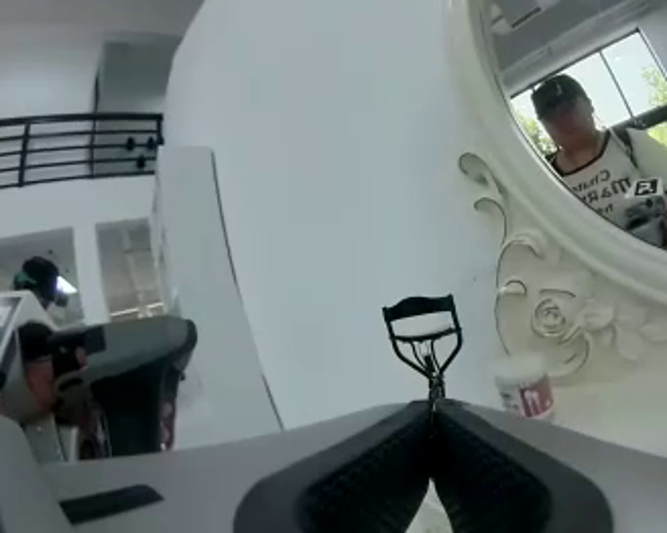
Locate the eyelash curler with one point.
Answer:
(423, 328)

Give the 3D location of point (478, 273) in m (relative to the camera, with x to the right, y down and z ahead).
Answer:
(0.210, 0.013, 0.415)

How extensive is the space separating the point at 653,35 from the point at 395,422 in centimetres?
42.1

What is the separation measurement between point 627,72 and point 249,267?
1.238 meters

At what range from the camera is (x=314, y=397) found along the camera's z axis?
97.7 cm

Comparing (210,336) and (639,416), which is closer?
(639,416)

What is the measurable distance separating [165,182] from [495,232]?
141.3 centimetres

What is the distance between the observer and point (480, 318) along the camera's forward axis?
1.390 ft

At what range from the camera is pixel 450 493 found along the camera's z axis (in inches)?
3.57

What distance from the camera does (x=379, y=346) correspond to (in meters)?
0.643

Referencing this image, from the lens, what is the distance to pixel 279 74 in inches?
33.06

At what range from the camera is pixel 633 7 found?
15.7 cm

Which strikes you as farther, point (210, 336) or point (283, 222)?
point (210, 336)

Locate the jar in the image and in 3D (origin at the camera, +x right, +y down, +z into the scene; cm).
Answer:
(523,387), at (16.6, 11.6, 23.5)

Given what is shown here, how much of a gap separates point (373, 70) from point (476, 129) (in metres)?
0.303

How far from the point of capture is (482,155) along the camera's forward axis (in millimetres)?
323

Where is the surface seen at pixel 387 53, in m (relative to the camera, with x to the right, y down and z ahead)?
(0.076, -0.388, 0.488)

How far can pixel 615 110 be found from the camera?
20.8cm

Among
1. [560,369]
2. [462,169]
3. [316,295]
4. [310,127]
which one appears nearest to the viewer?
[560,369]
